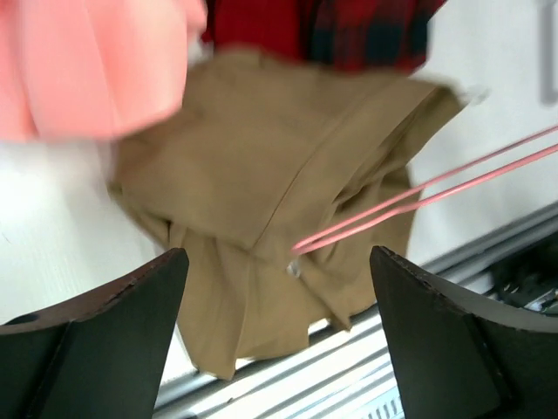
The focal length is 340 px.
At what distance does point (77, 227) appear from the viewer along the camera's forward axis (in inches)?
12.40

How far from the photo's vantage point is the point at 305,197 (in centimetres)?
30.1

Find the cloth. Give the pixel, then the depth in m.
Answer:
(410,199), 0.413 m

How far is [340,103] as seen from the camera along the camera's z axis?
34.2 cm

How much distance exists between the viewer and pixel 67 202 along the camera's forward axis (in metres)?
0.314

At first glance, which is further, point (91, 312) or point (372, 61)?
point (372, 61)

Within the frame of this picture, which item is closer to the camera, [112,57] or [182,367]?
[112,57]

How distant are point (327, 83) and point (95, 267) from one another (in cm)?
29.5

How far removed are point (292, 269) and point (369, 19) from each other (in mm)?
284

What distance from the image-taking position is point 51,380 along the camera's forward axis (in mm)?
62

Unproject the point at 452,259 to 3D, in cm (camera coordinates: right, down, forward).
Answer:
(23.1, 6.4, 45.8)

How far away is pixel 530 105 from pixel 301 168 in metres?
0.444

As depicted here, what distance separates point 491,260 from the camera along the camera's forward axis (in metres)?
0.477

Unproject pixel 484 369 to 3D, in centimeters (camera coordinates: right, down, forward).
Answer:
(3.9, 3.1, 6.6)

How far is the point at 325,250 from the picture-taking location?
0.334 m

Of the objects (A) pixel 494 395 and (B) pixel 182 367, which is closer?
(A) pixel 494 395

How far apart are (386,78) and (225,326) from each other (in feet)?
0.990

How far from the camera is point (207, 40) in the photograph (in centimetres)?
35.6
